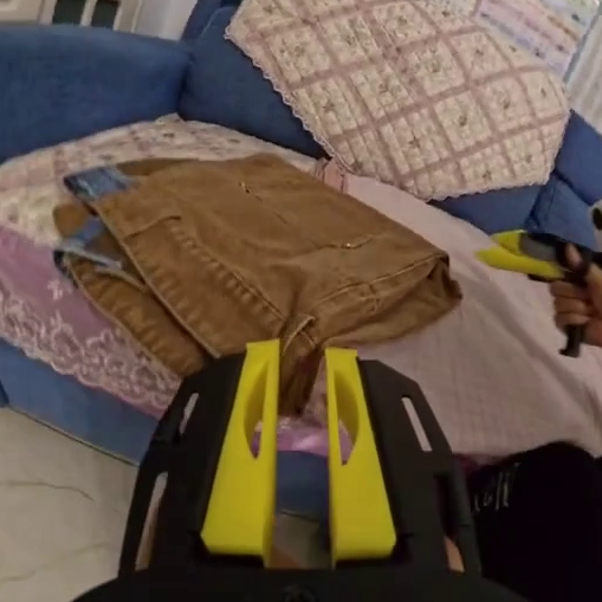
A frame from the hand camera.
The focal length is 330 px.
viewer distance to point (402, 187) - 46.6 inches
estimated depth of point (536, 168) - 44.1 inches
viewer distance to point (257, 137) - 46.0 inches
